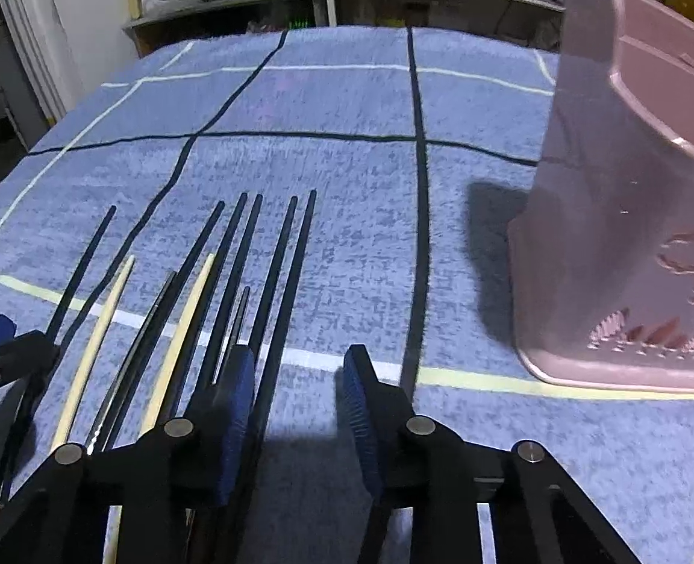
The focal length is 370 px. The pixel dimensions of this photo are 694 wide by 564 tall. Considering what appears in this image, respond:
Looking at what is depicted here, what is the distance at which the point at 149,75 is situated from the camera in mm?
368

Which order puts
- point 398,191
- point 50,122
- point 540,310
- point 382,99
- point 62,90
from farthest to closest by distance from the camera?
point 50,122 > point 62,90 > point 382,99 > point 398,191 > point 540,310

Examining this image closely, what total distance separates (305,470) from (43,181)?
31.3 centimetres

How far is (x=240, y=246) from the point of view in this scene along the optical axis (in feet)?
0.60

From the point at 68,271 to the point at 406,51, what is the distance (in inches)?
15.26

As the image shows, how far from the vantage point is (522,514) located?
0.06 m

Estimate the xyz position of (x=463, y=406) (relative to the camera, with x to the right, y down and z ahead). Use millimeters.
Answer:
(45, 46, 130)

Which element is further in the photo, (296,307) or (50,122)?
(50,122)

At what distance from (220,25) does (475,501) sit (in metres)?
1.45

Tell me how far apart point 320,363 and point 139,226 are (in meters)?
0.14

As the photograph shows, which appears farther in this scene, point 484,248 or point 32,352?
point 484,248

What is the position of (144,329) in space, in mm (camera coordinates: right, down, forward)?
(-92, 23, 151)

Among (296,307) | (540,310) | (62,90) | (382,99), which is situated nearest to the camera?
(540,310)

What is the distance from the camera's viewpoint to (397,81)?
0.979 feet

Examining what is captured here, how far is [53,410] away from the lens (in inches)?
4.84

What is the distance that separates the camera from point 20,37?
625 mm

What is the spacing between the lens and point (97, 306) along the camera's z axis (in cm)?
16.0

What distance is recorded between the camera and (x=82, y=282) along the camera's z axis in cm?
16.9

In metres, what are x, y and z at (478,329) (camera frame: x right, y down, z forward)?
(0.056, 0.020, 0.150)

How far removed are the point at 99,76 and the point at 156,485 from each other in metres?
1.35

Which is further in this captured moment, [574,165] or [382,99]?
[382,99]

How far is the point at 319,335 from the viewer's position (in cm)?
15.0

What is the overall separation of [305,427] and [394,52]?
38.8cm
